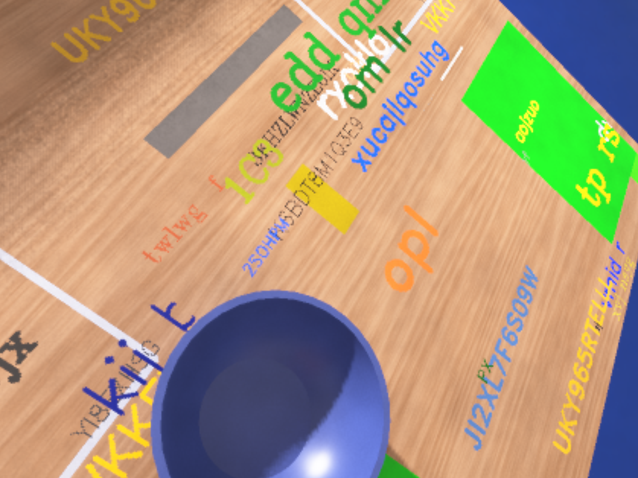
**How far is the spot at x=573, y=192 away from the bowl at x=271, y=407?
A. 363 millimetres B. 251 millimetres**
B

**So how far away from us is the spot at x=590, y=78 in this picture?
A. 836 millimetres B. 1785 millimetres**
B

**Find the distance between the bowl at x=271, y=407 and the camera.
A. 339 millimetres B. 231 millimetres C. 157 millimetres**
B

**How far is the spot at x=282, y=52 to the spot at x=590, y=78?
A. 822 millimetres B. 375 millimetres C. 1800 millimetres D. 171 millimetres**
C

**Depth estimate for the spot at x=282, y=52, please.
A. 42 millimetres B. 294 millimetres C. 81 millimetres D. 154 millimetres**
B

